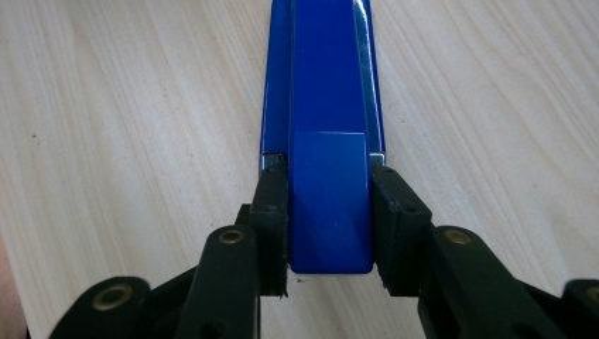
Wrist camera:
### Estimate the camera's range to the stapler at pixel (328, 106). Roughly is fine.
It's about 0.09 m away.

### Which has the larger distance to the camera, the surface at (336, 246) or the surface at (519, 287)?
Farther: the surface at (336, 246)

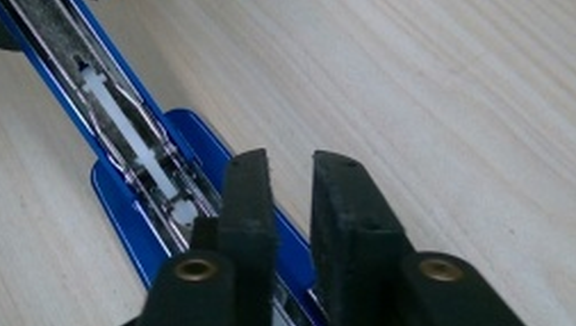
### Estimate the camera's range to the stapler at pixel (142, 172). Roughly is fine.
It's about 0.16 m away.

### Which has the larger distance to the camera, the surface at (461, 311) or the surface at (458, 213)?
Farther: the surface at (458, 213)

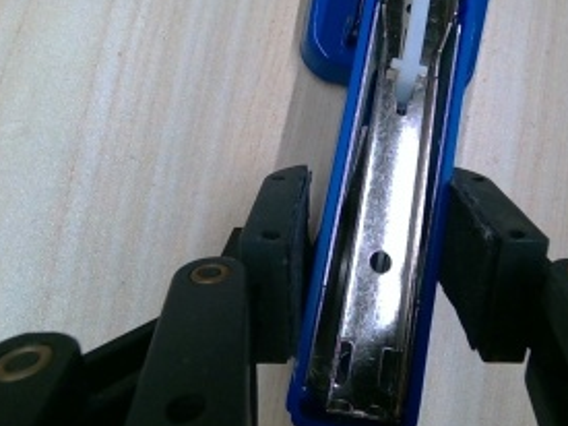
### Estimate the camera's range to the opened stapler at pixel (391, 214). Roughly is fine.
It's about 0.09 m away.

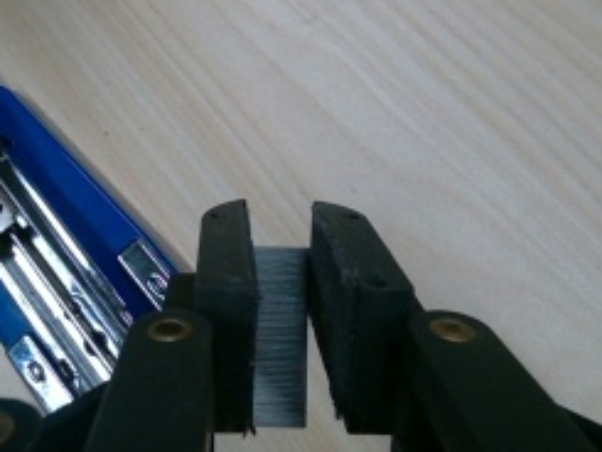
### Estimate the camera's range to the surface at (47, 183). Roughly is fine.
It's about 0.17 m away.

